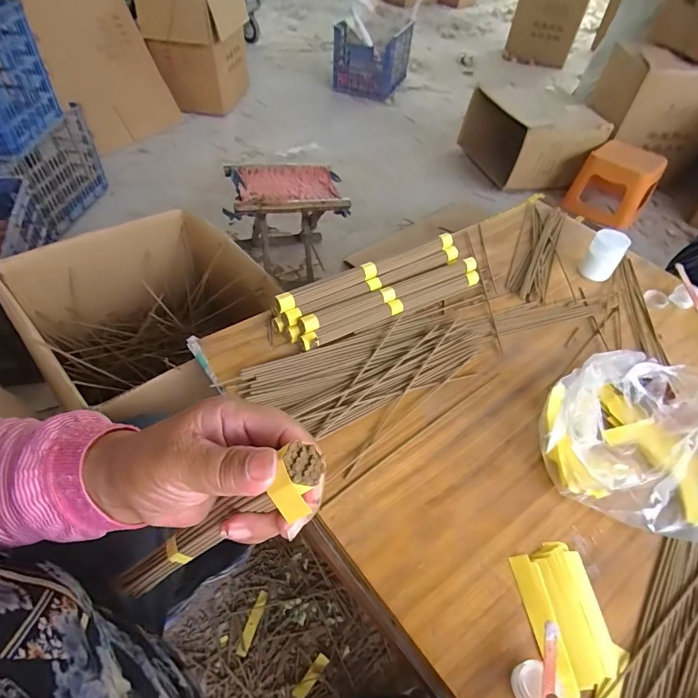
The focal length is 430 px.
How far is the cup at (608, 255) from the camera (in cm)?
71.6
